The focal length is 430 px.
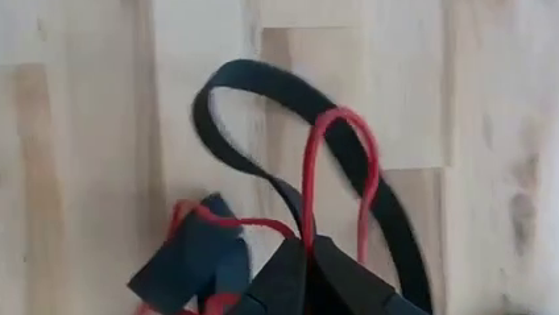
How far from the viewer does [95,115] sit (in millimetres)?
177

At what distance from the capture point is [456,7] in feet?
0.64

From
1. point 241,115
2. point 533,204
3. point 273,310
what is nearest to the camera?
point 273,310

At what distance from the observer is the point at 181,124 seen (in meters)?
0.18

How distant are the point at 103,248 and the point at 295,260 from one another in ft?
0.41

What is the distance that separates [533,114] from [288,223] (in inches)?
5.01

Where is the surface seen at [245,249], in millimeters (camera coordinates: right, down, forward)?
(-15, 40, 184)

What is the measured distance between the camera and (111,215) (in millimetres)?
181

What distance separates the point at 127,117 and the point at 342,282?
0.435 ft

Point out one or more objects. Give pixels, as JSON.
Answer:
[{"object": "thin red rubber band", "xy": [309, 185]}]

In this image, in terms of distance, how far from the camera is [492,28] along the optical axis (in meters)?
0.20

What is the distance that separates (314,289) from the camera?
85 mm

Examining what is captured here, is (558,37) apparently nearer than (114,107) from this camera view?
No

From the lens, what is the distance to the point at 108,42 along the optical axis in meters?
0.18

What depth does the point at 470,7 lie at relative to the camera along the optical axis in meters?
0.20

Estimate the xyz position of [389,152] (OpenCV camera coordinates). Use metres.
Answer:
(0.050, -0.002, 0.197)

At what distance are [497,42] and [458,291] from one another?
0.390ft
